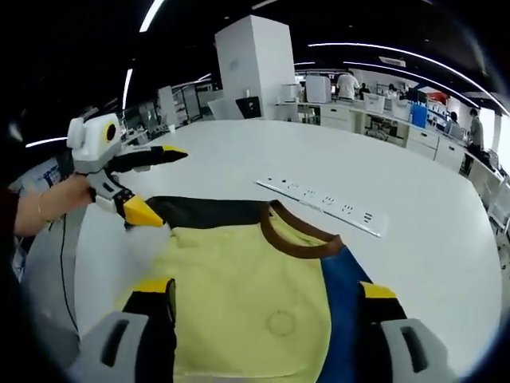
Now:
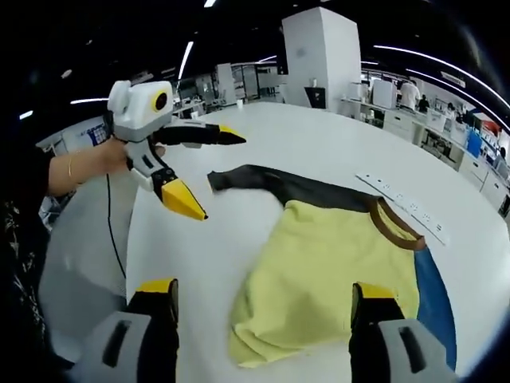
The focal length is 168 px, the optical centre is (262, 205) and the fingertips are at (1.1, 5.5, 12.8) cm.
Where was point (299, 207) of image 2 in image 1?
[180, 234]
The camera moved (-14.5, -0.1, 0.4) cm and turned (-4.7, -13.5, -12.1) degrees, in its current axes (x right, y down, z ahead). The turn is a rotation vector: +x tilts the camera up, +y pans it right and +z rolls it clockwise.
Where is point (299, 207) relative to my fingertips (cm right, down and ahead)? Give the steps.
In image 1: (180, 234)
Lens distortion: too large to triangulate
Depth ≈ 28.8 cm
Right of the camera ≈ 6.3 cm
Down from the camera ≈ 0.5 cm
Offset = (right, down, depth) - fingertips = (6.3, 0.5, 28.8) - (1.1, 5.5, 12.8) = (5.2, -5.0, 16.0) cm
Between the fingers? no
